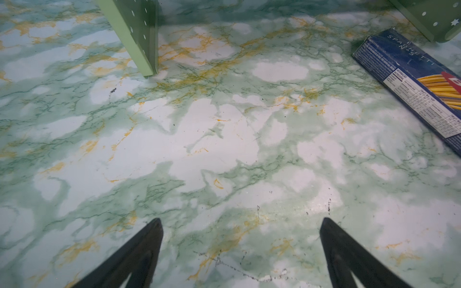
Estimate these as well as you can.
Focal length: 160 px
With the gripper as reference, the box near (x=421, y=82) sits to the right.
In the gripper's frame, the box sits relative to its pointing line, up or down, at fifty millimetres up.
